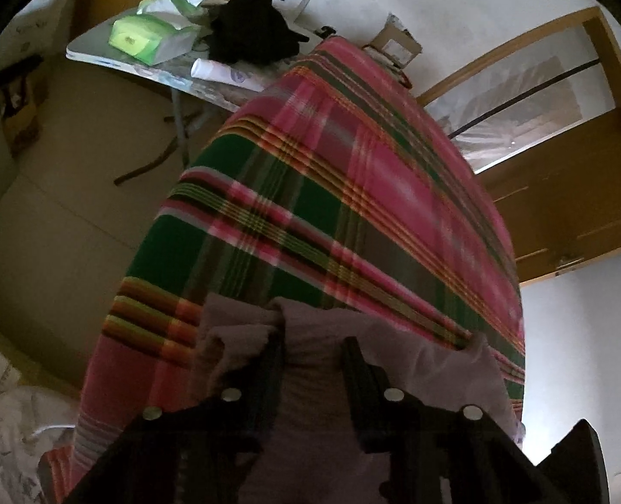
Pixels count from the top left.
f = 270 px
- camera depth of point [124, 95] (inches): 31.3
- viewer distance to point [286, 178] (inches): 7.2
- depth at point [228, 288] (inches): 5.3
